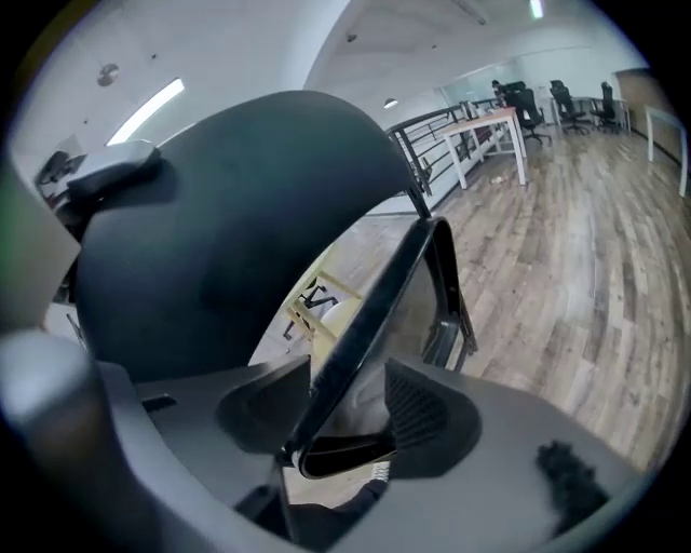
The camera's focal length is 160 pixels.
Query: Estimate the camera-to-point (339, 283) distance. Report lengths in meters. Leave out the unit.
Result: 0.80
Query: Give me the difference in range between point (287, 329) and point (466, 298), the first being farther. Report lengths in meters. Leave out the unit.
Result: 0.76
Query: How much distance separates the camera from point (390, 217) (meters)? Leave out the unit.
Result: 2.20
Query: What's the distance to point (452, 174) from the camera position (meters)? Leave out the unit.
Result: 1.85
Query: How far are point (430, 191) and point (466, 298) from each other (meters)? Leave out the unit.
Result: 1.47
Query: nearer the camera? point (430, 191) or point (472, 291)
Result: point (472, 291)
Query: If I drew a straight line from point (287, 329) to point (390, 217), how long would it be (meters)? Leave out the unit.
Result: 1.95
